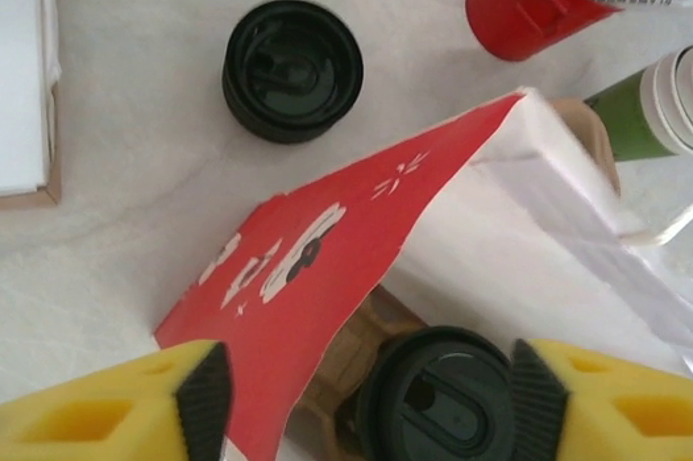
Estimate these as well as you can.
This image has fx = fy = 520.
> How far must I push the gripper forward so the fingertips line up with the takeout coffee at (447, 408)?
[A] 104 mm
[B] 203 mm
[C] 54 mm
[A] 104 mm
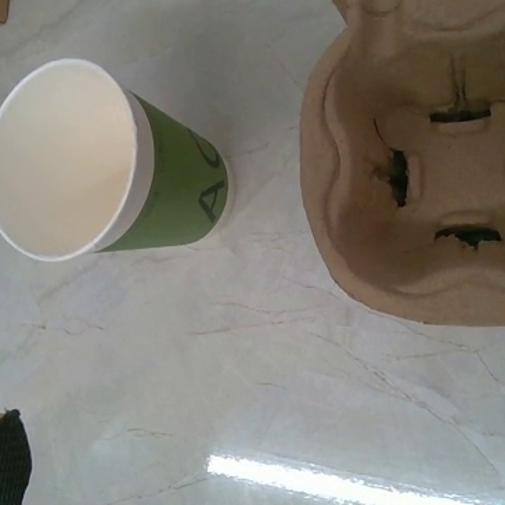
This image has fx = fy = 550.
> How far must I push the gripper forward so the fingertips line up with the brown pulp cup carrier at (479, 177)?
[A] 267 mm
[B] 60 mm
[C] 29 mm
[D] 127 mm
[D] 127 mm
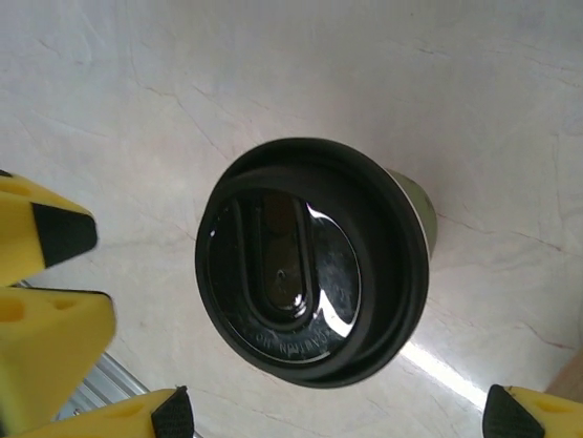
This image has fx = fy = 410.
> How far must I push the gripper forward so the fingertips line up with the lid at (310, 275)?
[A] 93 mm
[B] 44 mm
[B] 44 mm
